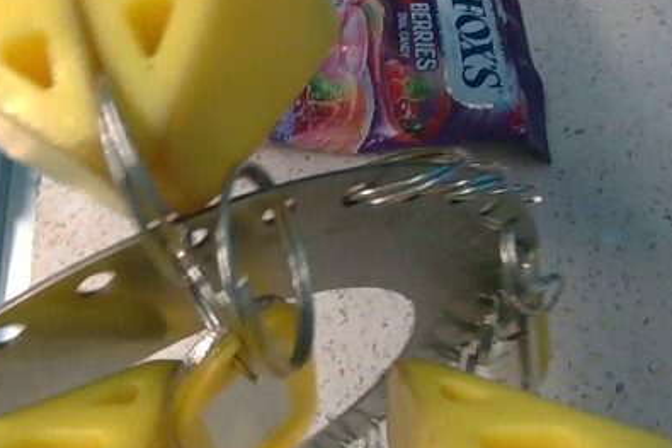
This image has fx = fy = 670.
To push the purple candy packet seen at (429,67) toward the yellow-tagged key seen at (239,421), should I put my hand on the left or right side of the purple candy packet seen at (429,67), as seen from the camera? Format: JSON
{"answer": "right"}
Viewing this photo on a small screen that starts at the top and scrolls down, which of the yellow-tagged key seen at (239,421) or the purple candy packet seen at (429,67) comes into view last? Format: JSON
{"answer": "the yellow-tagged key"}
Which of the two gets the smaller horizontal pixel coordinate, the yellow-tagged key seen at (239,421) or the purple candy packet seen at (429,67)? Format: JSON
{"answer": "the yellow-tagged key"}
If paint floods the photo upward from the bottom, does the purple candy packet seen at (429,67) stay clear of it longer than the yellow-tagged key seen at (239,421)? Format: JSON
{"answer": "yes"}
